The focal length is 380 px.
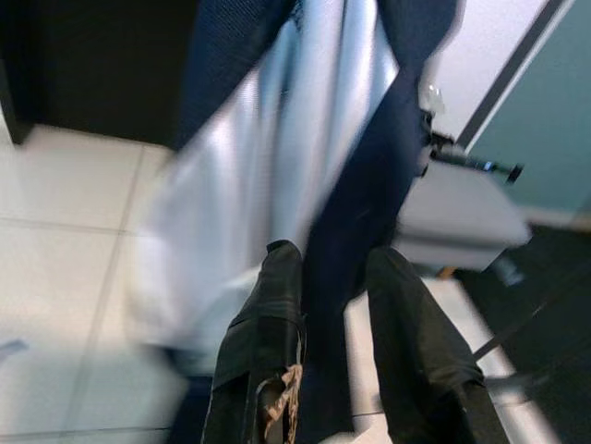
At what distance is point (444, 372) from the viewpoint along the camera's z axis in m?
0.061

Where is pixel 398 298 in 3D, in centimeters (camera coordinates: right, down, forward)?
(2.1, 1.6, 7.7)

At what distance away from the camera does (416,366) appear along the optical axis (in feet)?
0.211

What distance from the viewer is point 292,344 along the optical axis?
64 mm

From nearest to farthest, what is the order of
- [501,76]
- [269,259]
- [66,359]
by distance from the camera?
1. [269,259]
2. [66,359]
3. [501,76]

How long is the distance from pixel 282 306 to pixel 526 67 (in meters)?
1.436

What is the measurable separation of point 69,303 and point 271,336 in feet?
3.289

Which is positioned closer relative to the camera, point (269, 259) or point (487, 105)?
point (269, 259)

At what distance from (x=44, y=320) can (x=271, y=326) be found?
1002mm

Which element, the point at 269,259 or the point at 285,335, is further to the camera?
the point at 269,259

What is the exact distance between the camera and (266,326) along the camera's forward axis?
0.219 feet

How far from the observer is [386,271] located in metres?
0.086

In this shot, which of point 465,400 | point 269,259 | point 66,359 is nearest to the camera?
point 465,400

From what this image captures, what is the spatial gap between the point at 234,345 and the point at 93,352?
0.939m

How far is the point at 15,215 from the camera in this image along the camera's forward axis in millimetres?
981

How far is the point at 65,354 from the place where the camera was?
831mm

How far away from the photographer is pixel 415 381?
6.4 centimetres

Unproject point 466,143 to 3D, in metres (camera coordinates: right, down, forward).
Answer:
(0.628, -0.271, 1.357)

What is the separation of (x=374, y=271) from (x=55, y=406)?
93.0 centimetres

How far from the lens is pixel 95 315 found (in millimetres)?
890

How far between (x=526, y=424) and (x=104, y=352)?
3.416 ft

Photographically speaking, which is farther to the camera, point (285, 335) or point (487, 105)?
point (487, 105)

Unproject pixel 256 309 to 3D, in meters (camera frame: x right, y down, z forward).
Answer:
(-0.007, 0.017, 0.072)
